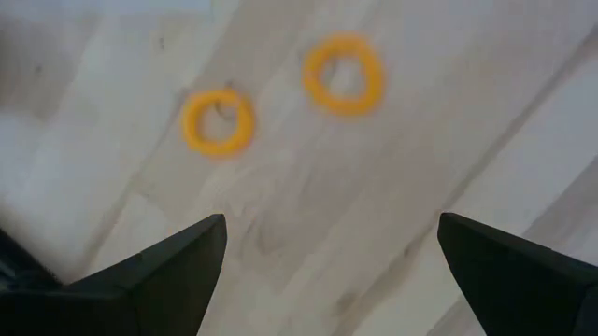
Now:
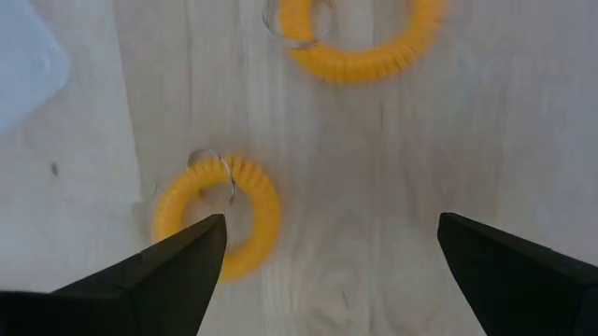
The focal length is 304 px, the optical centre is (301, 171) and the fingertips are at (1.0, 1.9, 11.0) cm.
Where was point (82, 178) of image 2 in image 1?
[171, 57]
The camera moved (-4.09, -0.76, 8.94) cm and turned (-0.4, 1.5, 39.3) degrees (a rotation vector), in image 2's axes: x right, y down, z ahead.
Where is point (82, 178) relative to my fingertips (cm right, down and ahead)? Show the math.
Same point in image 1: (171, 57)
Lens distortion: small
With the camera's turn undone = (171, 57) rotated by (0.4, -1.5, -39.3) degrees = (117, 166)
Disparity in x = 117 − 82 = 35 px
Pixels from centre = 117 − 301 = -184 px
Depth = (focal length × move right − pixels from centre × move ahead) / disparity = (304 × (-4.09) − (-184) × 8.94) / 35 = (-1243.36 − (-1644.96)) / 35 = 401.6 / 35 = 11.5 cm
Right of the camera = (x − centre x) × depth / focal length = (82 − 301) × 11.5 / 304 = -8.3 cm
Down from the camera = (y − centre y) × depth / focal length = (178 − 171) × 11.5 / 304 = 0.3 cm
From the fingertips = (right, down, depth) − fingertips = (-8.3, 0.3, 11.5) − (1.0, 1.9, 11.0) = (-9.3, -1.6, 0.5) cm
Between the fingers? no
